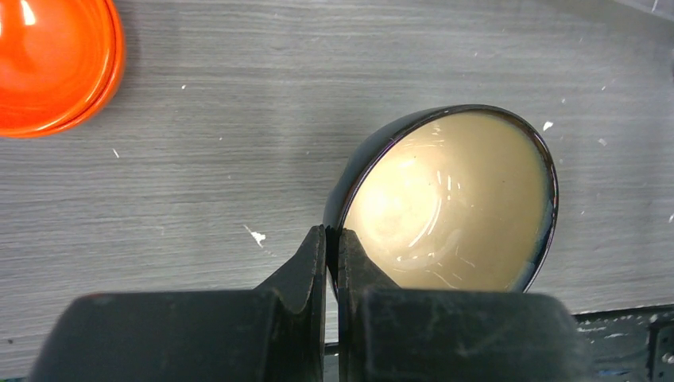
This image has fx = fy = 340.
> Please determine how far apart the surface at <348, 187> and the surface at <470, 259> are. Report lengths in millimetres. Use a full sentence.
The straight-line distance between the surface at <348, 187> and the surface at <470, 259> is 105mm.
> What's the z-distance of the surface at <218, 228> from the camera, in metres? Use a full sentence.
The surface at <218, 228> has a depth from the camera of 0.272m.
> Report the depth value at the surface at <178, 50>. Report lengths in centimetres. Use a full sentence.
The surface at <178, 50> is at a depth of 24.9cm.
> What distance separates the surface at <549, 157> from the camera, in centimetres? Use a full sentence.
The surface at <549, 157> appears at a camera distance of 16.2cm.
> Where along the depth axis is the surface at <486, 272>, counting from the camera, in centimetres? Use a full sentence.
From where the picture was taken, the surface at <486, 272> is about 19.2cm away.
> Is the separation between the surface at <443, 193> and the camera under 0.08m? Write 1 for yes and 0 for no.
0
